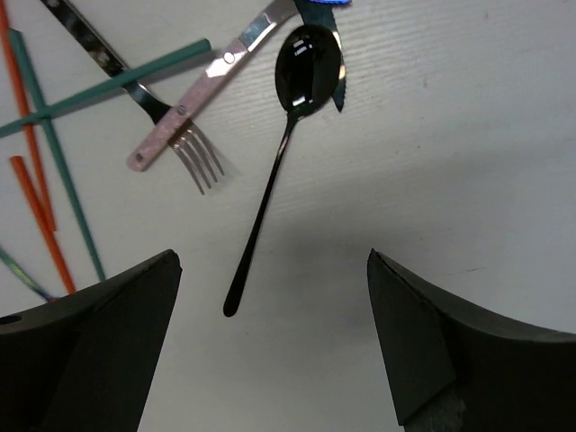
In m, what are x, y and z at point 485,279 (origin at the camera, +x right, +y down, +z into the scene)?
(0.137, 0.040, 0.243)

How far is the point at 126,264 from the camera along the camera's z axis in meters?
0.277

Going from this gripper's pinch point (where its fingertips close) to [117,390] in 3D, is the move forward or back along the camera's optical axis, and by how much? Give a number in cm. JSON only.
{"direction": "back", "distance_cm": 5.3}

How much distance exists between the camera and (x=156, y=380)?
302mm

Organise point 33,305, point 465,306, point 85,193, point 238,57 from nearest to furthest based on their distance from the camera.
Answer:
point 465,306 < point 238,57 < point 85,193 < point 33,305

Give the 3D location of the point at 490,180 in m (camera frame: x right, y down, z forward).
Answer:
(0.131, -0.026, 0.226)

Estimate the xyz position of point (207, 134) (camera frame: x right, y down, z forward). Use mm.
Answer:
(-56, -60, 242)

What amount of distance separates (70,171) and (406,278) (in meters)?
0.257

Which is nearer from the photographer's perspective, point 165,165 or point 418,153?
point 418,153

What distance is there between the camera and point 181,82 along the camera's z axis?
0.772ft

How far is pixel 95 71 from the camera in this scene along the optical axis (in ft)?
0.789

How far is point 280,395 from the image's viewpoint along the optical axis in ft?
0.951

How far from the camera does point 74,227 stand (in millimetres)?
274

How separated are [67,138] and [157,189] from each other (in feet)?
0.252

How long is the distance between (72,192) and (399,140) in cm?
24.0

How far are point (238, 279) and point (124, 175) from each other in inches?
4.46

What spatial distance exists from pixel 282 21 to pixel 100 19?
4.82 inches

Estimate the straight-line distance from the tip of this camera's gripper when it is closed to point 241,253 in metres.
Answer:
0.116

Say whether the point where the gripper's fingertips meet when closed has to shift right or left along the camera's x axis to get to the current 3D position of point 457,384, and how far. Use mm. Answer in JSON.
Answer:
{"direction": "right", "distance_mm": 42}

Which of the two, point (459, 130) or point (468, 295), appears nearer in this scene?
point (459, 130)

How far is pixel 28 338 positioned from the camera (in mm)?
63

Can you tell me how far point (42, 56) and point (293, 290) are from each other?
24.2 centimetres

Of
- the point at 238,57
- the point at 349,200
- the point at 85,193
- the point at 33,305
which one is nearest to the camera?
the point at 238,57

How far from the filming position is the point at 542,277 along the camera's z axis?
23.7cm

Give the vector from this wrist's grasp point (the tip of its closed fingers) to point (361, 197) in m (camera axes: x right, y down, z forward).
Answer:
(0.056, -0.033, 0.090)

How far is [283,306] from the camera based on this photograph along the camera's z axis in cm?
26.8

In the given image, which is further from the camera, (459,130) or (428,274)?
(428,274)
